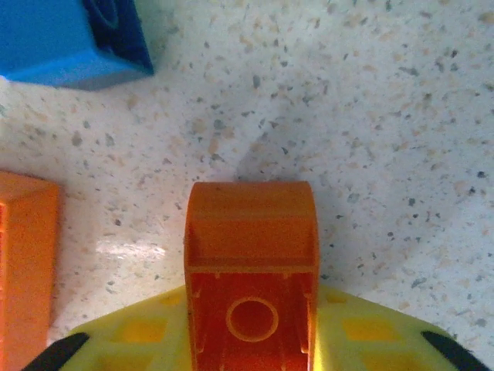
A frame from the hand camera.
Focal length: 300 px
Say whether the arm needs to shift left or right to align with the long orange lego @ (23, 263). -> left
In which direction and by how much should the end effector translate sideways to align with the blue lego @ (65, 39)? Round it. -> left 0.03 m
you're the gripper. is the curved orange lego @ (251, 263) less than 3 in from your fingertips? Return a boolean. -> true
